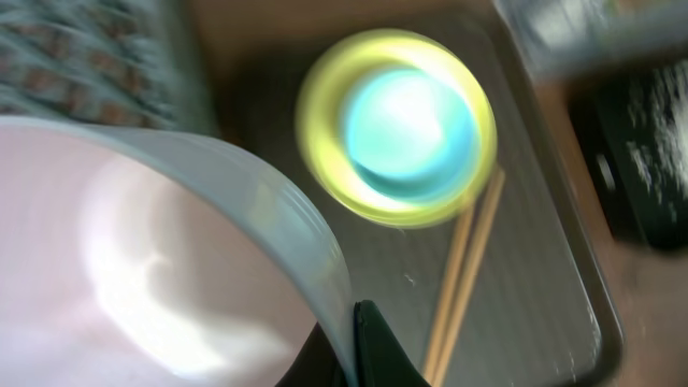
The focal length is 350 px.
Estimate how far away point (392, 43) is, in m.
0.348
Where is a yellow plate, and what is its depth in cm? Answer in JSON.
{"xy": [378, 48], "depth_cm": 34.6}
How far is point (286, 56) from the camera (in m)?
0.355
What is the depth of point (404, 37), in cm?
36.5
